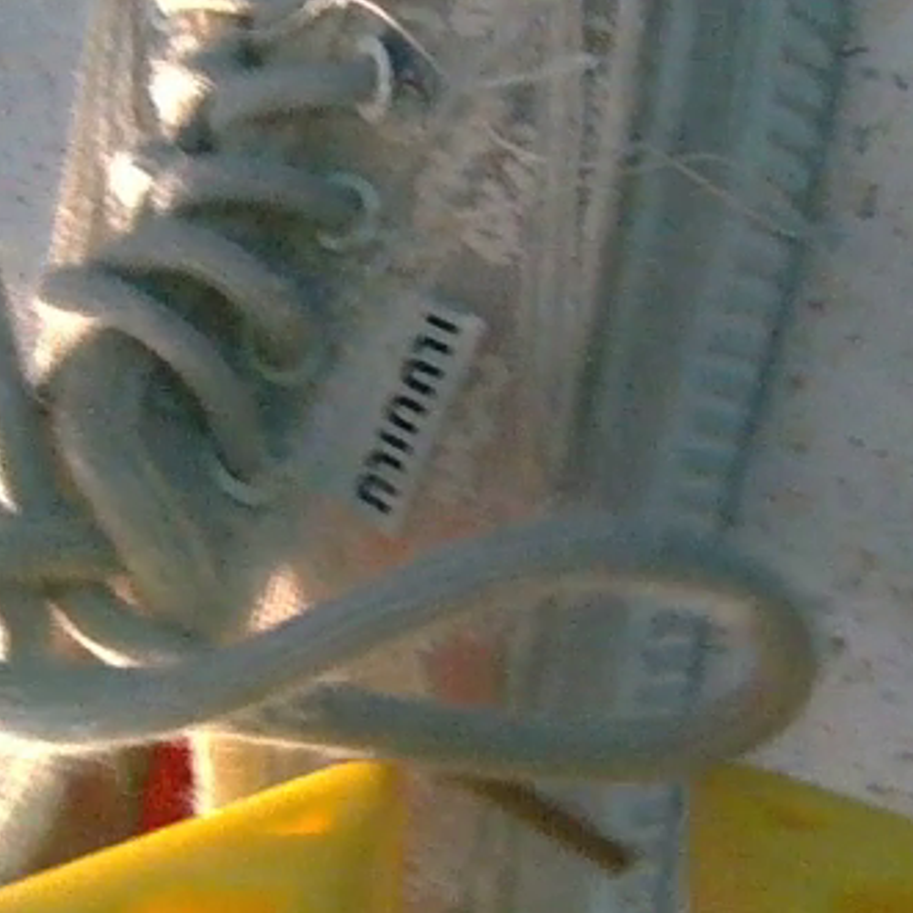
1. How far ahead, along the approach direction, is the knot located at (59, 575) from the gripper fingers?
0.5 inches
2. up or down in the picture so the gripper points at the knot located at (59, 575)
up
